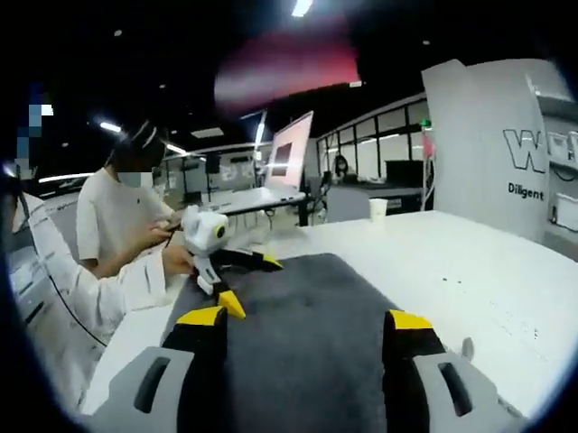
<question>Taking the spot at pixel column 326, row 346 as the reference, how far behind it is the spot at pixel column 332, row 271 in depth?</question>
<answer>176 mm</answer>
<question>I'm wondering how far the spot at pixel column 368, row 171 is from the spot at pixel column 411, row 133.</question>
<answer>1737 mm</answer>
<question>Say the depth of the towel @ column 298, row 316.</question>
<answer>247 mm</answer>
